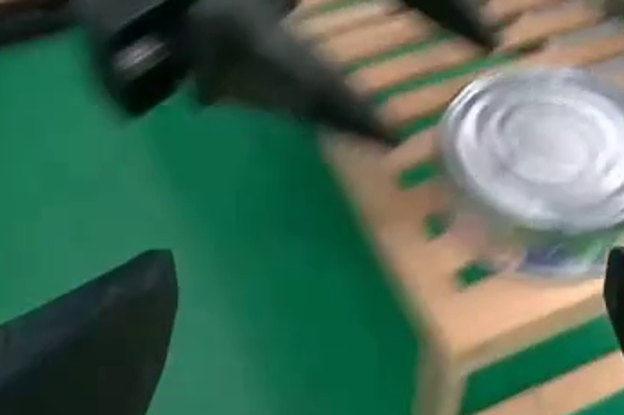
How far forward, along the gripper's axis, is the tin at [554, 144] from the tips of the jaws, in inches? 4.5in.
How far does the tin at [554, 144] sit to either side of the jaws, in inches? 2.8in to the right.
